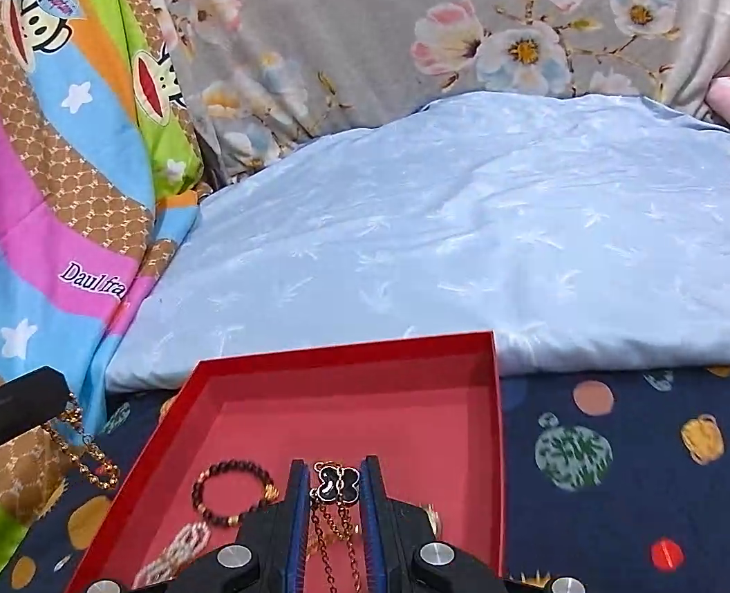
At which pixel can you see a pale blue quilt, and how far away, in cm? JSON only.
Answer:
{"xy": [507, 236], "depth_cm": 42.4}

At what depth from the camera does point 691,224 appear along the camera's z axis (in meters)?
0.37

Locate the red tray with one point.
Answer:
[496, 457]

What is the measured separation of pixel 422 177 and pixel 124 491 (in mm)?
580

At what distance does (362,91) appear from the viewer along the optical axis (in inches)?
37.77

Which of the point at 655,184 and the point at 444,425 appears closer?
the point at 444,425

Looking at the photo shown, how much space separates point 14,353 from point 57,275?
0.14 m

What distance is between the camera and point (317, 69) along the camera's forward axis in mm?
928

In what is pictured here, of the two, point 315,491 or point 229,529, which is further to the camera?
point 229,529

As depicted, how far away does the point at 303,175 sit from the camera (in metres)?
0.85

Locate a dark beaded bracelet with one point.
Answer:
[234,495]

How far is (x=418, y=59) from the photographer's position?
88.2 centimetres

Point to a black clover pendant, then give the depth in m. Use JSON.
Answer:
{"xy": [332, 483], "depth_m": 0.119}

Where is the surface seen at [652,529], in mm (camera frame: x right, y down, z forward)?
(163, 118, 170)

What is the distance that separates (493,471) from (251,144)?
105.8 centimetres

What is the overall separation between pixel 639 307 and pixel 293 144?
0.98 metres

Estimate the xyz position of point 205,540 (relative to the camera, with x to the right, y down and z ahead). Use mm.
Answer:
(-105, 158, 234)

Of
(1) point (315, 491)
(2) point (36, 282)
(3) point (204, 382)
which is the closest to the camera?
(1) point (315, 491)

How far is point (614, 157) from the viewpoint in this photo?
598 mm

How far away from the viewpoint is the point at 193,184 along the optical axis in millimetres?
896

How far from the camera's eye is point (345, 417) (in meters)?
0.31

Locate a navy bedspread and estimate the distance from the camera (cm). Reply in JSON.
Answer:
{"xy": [679, 513], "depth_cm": 17.2}
